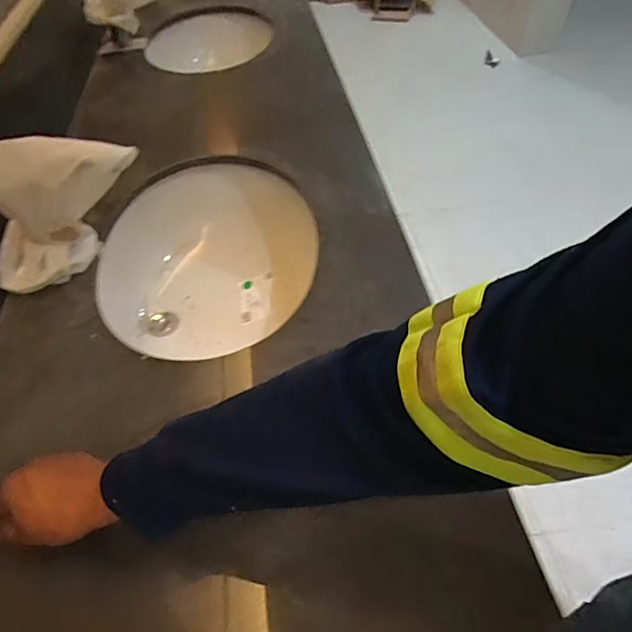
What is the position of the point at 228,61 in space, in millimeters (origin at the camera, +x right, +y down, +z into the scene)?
(-248, -724, 1308)

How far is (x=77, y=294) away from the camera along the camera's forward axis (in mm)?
648

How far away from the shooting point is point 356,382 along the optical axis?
0.29 m

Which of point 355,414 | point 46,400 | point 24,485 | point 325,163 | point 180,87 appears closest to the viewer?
point 355,414

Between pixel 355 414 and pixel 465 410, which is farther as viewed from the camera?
pixel 355 414

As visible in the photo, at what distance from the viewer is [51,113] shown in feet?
4.00

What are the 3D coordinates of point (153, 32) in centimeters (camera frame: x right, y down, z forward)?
(-43.7, -76.3, 122.4)

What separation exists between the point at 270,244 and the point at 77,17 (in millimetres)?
749

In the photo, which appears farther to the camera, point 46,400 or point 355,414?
point 46,400

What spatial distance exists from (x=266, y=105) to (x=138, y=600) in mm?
1081

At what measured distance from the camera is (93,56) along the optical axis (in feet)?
3.71

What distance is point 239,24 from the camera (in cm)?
128.1

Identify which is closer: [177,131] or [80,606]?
[80,606]

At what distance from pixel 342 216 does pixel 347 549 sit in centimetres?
46.1

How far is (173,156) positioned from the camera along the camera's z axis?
1262 millimetres

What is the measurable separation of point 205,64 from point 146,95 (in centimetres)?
26.8

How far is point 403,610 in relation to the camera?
437 mm

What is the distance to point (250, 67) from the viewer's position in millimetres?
1071

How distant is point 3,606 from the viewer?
41.7 cm

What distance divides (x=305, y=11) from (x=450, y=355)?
1.24 meters

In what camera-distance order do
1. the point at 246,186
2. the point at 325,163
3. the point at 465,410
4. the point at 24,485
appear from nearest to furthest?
the point at 465,410 → the point at 24,485 → the point at 246,186 → the point at 325,163

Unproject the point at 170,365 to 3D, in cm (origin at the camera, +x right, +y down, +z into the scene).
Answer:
(-17.7, 5.9, 57.8)

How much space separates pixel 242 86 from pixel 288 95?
0.11 m
